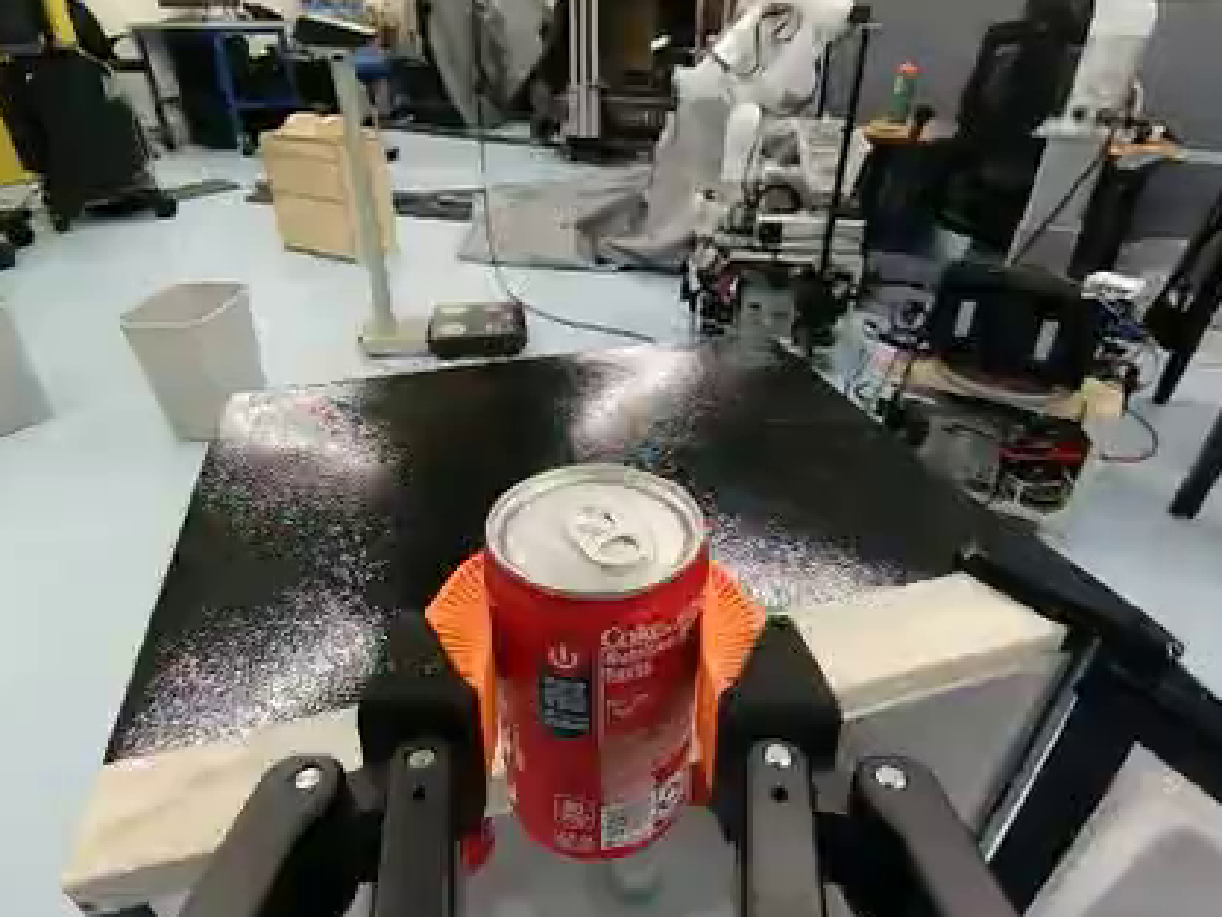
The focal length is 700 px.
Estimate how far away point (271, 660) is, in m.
0.330
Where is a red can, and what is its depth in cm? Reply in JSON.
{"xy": [593, 546], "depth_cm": 17.3}
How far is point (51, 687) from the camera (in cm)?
127.1
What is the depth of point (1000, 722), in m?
0.377
